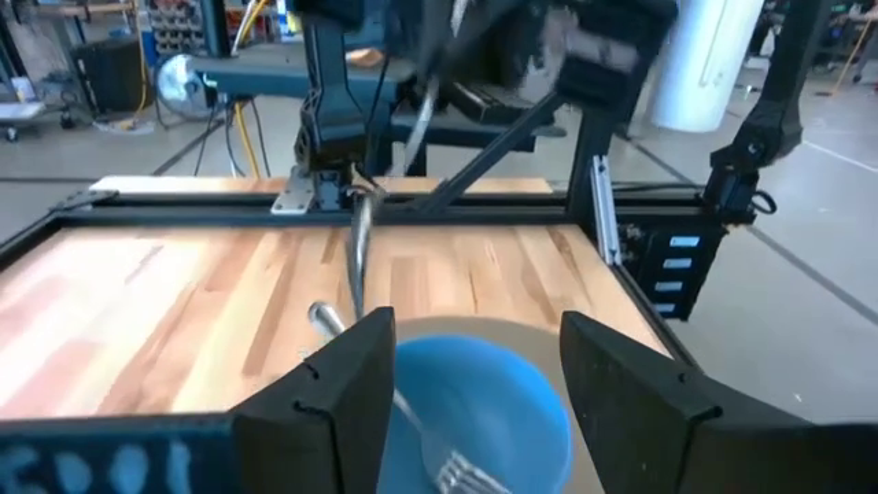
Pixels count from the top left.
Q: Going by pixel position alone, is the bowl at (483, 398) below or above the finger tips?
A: In the picture, the bowl at (483, 398) is below the finger tips.
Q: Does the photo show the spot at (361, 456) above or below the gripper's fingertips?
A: In the photo, the spot at (361, 456) is below the gripper's fingertips.
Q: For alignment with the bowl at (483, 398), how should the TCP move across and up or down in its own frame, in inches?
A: It's 0.8 inches right and 6.6 inches down in the gripper's frame.
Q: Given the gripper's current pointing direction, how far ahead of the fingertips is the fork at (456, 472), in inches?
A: 5.5 inches more.
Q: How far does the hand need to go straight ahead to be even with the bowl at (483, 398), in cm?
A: Close to 18.5 centimetres.
